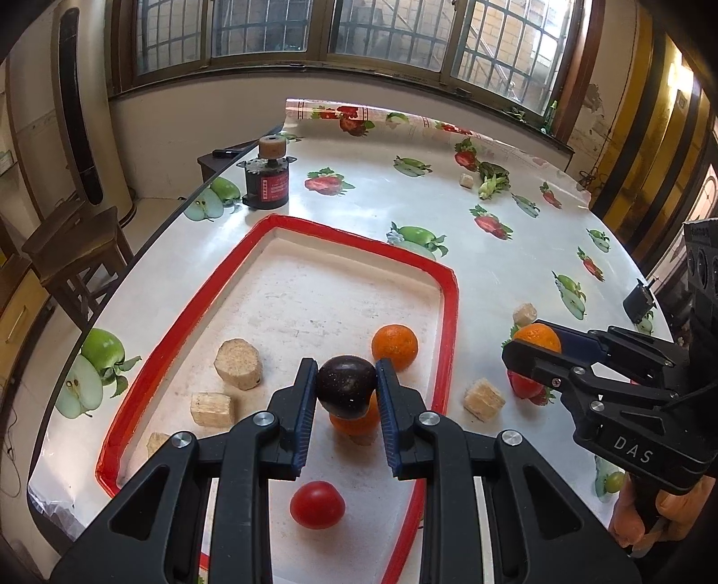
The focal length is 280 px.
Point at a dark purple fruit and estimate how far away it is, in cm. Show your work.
Location: (348, 378)
Endpoints: (317, 375), (370, 395)
Size in pixels = sqrt((370 - 317)**2 + (395 - 375)**2) = 57 px
True size ~ 2.4 cm
Depth = focal length * true size / size in pixels = 280 * 2.4 / 57 = 11.8 cm
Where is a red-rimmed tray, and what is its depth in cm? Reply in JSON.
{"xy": [158, 364], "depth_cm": 16.7}
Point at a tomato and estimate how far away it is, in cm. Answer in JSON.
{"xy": [317, 506], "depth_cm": 12.3}
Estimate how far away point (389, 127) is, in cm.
52.1
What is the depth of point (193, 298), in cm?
19.9
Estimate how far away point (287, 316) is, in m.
0.236
